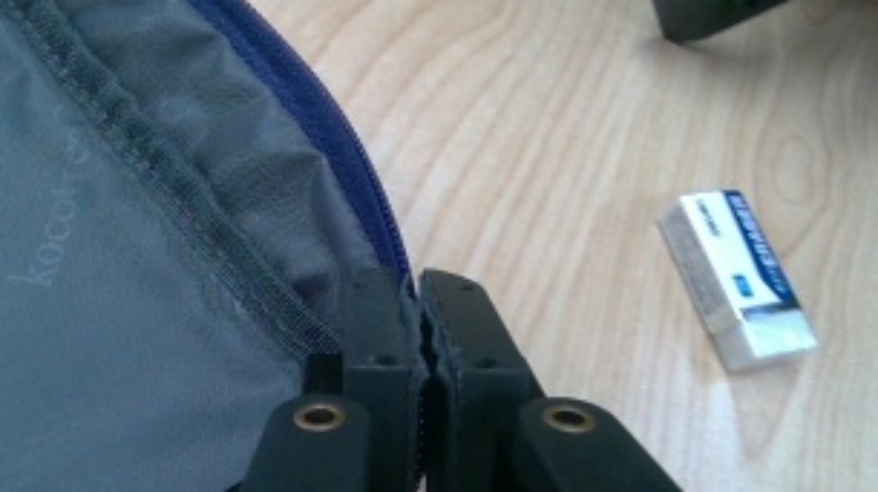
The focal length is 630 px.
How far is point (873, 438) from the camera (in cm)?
14.4
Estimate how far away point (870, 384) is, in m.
0.15
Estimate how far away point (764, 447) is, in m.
0.14
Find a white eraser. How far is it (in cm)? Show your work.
Position in the image: (738, 286)
Edges: (696, 194), (773, 361)
Size in the image = √((773 − 696)² + (361 − 194)²) = 184 px
True size ≈ 4.3 cm
Depth = focal length × true size ÷ size in the image = 630 × 4.3 ÷ 184 = 14.7 cm
